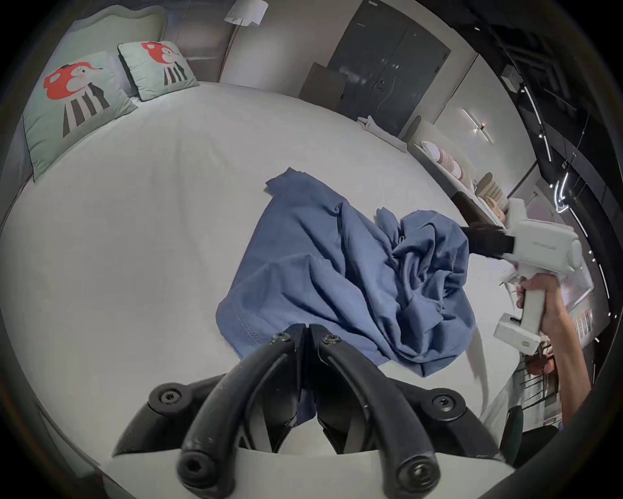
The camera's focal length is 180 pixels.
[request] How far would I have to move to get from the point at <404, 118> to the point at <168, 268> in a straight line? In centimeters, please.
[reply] The point at <404, 118> and the point at <168, 268> sit about 330.3 cm from each other.
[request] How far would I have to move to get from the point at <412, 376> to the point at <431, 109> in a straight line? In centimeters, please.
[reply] The point at <412, 376> and the point at <431, 109> sit about 345.7 cm from each other.
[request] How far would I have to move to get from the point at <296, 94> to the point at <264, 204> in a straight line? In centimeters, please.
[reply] The point at <296, 94> and the point at <264, 204> sit about 263.2 cm from each other.
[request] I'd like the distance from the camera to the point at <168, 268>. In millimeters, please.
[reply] From where the picture was taken, the point at <168, 268> is about 137 mm away.
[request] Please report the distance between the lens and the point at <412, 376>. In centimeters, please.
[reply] The depth of the point at <412, 376> is 15.6 cm.
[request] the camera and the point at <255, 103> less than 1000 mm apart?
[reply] Yes.
